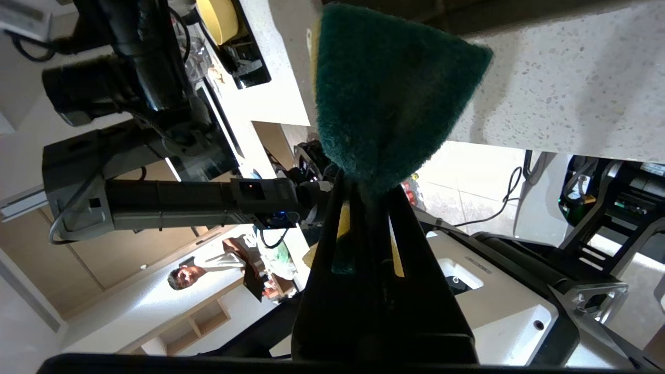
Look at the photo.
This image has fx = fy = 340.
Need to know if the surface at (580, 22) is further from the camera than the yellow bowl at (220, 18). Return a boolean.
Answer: False
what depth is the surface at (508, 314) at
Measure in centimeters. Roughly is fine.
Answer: 37 cm.
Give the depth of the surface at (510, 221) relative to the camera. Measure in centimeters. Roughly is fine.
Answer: 117 cm.
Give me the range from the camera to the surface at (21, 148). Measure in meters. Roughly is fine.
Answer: 1.48 m.
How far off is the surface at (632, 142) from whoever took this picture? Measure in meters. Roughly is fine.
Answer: 0.21 m.
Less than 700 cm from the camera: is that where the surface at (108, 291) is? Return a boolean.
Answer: True
